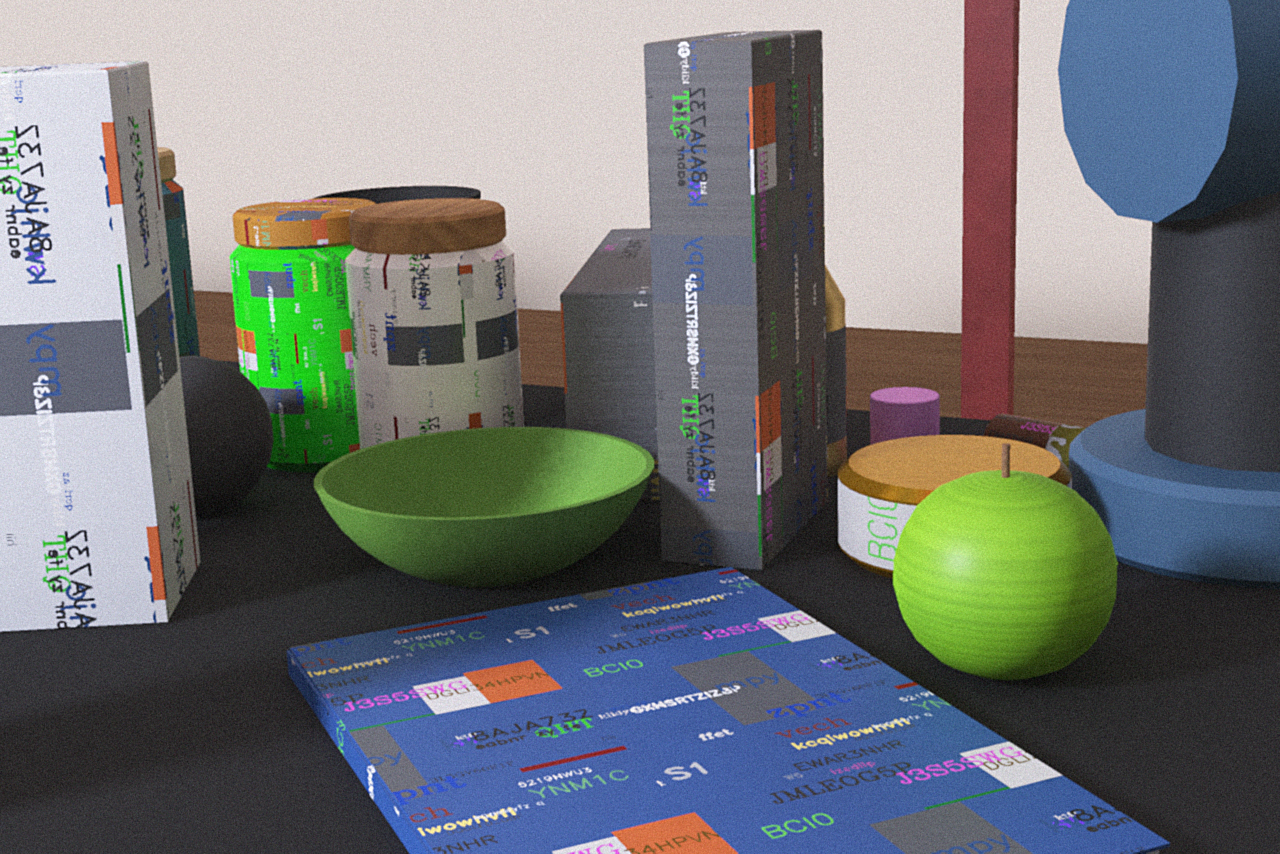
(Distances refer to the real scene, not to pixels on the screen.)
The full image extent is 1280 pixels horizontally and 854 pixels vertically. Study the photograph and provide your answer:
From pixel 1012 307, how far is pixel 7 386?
203.1 centimetres

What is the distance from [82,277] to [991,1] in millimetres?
1975

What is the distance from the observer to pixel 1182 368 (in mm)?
637

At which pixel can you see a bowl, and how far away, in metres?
[485,488], 0.714 metres

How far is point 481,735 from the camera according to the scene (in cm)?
49.6

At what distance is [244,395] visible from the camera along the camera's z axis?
727 mm

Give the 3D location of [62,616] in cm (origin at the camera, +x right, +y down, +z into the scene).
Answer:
(-20.1, 6.6, 61.6)

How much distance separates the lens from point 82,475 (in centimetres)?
60.4

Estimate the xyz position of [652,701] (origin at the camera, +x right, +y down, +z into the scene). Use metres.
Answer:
(0.004, 0.080, 0.515)

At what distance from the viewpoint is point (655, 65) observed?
2.023 ft

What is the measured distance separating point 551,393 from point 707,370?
0.311m

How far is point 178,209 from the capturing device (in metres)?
0.879

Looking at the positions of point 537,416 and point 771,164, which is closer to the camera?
point 771,164

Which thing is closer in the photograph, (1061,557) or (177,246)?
(1061,557)

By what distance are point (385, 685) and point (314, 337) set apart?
284mm

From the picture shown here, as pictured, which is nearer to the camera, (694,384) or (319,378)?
(694,384)

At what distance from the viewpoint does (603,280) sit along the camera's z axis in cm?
74.7

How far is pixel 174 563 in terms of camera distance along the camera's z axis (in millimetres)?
635
